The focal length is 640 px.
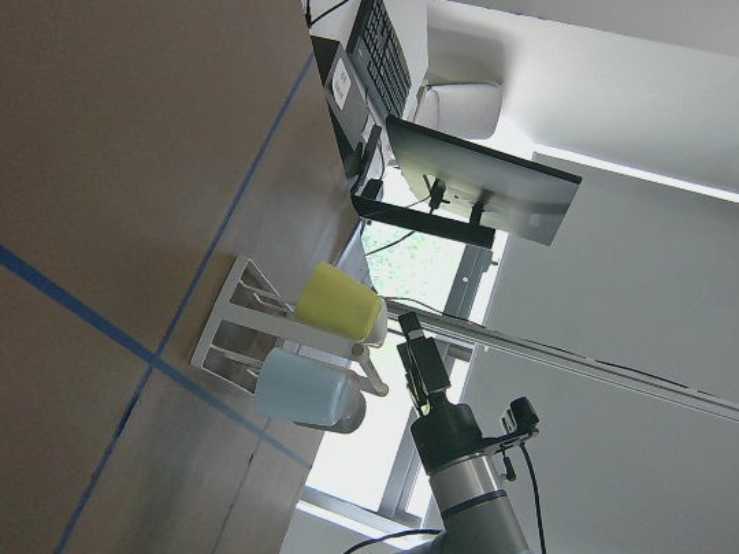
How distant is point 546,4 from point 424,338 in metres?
1.844

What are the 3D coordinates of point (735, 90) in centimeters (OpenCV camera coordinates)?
(124.6, -63.4, 214.8)

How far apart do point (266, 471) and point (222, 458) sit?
0.213 metres

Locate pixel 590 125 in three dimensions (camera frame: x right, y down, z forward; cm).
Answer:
(90.3, -62.1, 259.2)

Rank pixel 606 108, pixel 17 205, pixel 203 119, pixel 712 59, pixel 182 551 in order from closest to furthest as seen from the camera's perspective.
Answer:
pixel 17 205 → pixel 203 119 → pixel 182 551 → pixel 712 59 → pixel 606 108

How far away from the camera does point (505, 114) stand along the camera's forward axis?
271.2 cm

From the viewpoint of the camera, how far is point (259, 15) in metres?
0.608

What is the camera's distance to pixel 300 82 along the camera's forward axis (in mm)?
739

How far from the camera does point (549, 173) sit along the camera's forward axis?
0.952 metres

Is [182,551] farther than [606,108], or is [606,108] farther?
[606,108]

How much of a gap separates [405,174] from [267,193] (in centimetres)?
52.6

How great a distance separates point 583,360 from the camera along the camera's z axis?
134.3cm

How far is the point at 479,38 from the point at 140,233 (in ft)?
6.849

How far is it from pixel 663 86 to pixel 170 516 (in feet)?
7.202

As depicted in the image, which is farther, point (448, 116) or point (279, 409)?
point (448, 116)

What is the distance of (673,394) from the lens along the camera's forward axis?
1.299m

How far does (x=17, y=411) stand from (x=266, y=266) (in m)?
0.387

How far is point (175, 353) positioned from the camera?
0.644 m

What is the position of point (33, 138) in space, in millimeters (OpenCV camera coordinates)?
(-208, -86, 394)

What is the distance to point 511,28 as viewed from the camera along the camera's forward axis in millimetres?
2241

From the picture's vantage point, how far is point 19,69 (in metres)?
0.370

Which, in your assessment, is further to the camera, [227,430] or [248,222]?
[227,430]

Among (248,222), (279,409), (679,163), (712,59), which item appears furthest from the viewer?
(679,163)
